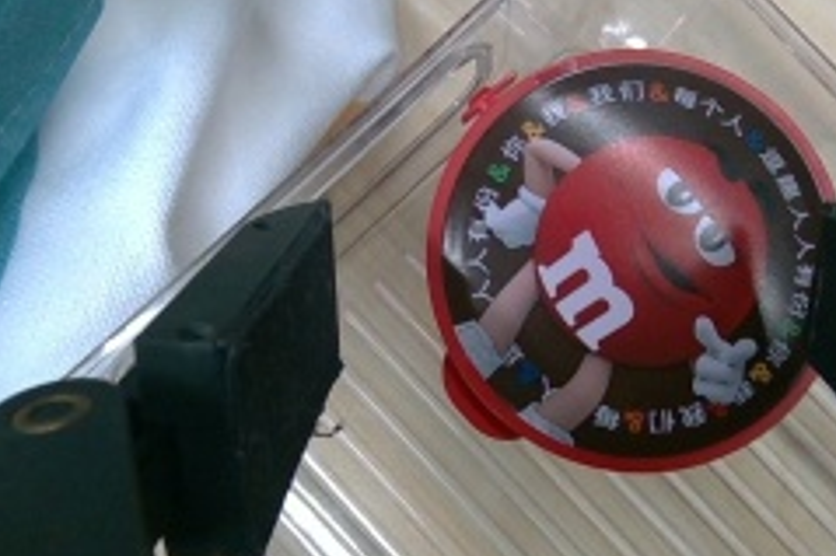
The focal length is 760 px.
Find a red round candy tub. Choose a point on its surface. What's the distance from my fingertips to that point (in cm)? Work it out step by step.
Where the fingertips would meet: at (569, 246), depth ≈ 11.2 cm
Red round candy tub: at (627, 257), depth ≈ 11.1 cm
Forward = object depth - fingertip depth = 11.1 - 11.2 = -0.1 cm
Right of the fingertips ≈ 0.8 cm
Down from the fingertips ≈ 0.1 cm
Straight-line distance = sqrt(forward^2 + right^2 + down^2) = sqrt((-0.1)^2 + 0.8^2 + 0.1^2) = 0.8 cm
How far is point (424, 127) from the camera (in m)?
0.196
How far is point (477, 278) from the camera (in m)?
0.112
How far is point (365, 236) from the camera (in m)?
0.192
